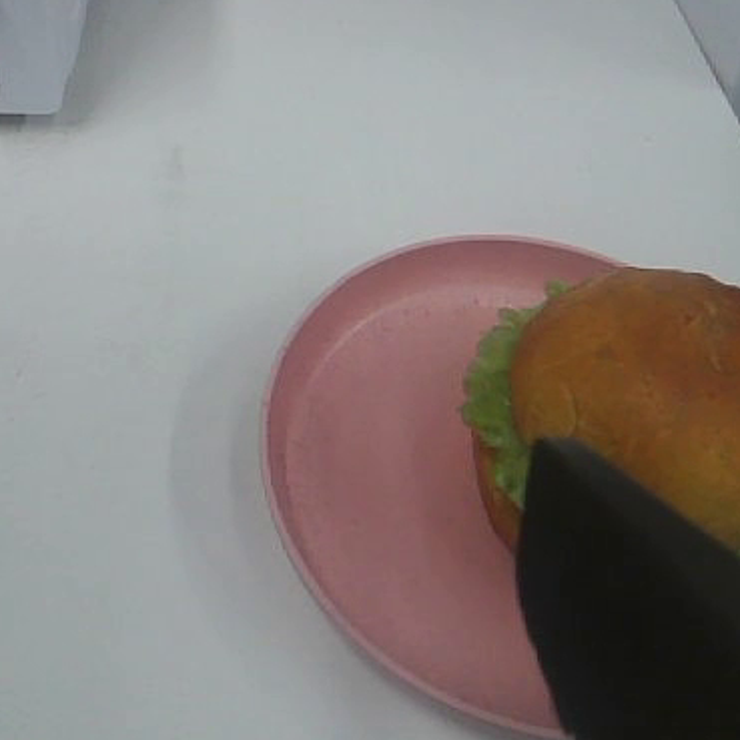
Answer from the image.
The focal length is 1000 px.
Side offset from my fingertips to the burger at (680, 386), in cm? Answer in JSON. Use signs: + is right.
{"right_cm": 13.3}
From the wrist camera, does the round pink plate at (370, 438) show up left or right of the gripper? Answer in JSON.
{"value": "right"}
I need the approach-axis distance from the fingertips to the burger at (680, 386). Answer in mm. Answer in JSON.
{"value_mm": 174}
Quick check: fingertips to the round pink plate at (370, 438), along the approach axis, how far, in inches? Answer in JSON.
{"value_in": 9.7}
